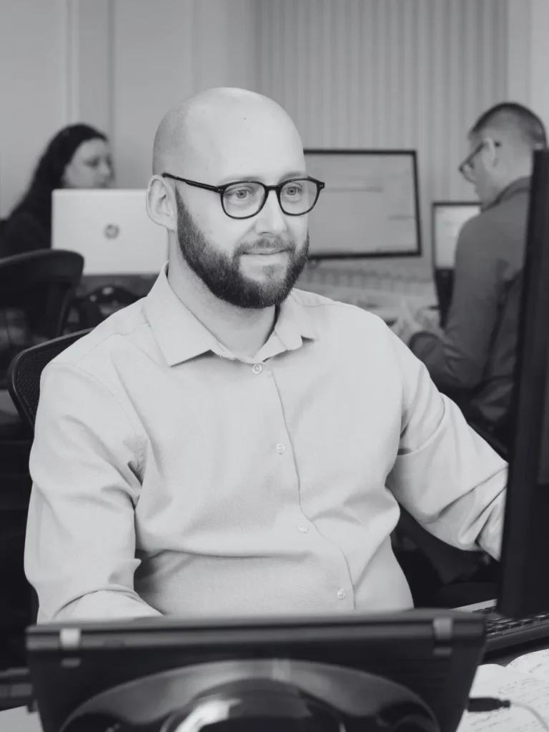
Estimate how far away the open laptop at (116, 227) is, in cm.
475.9
